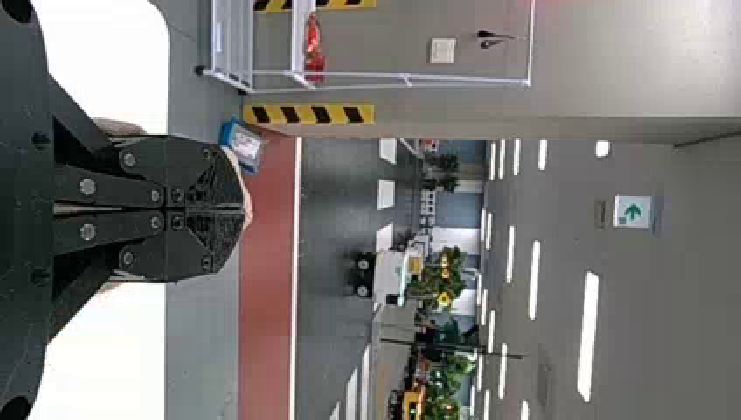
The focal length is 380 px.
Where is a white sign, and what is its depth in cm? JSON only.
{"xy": [633, 205], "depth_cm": 266.4}
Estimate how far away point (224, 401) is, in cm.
221.1
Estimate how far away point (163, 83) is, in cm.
57.3
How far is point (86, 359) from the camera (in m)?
0.48
